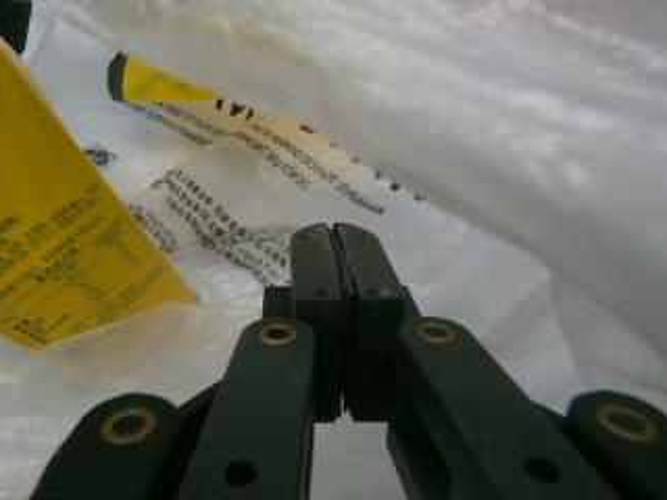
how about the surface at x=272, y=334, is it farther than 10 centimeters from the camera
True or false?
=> false
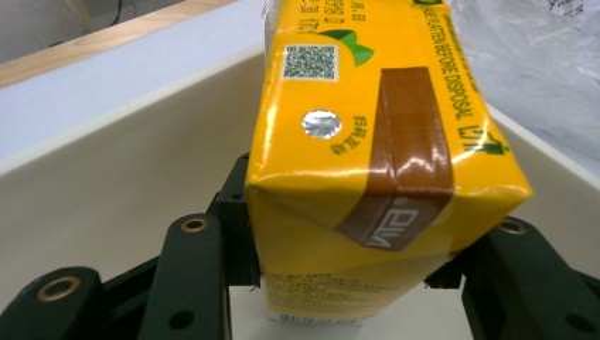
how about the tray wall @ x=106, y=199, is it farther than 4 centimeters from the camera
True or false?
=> true
